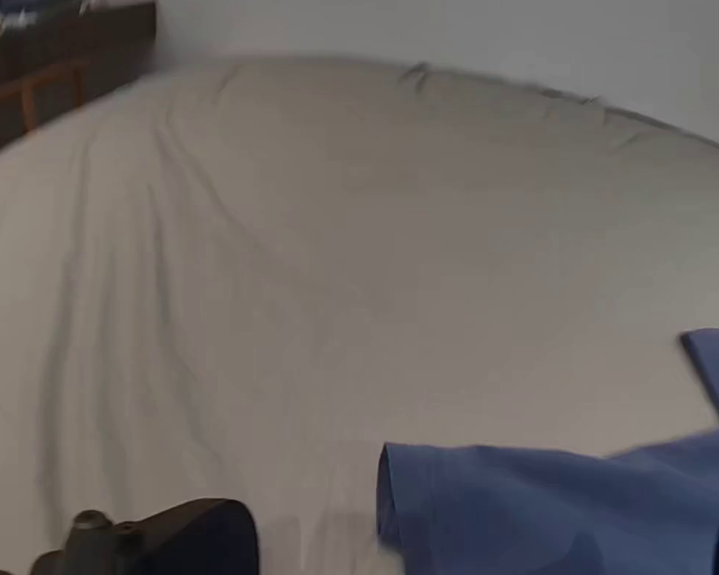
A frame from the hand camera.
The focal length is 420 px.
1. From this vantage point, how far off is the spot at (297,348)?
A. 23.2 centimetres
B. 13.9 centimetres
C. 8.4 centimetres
A.
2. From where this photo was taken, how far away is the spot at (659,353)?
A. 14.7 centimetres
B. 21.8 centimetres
B.
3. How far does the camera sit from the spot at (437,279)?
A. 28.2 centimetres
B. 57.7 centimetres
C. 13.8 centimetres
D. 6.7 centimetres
A.
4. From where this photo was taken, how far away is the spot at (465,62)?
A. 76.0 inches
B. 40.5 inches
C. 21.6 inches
B.
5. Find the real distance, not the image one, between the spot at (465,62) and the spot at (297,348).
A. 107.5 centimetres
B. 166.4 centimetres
A.
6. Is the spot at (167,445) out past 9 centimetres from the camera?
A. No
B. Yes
B.
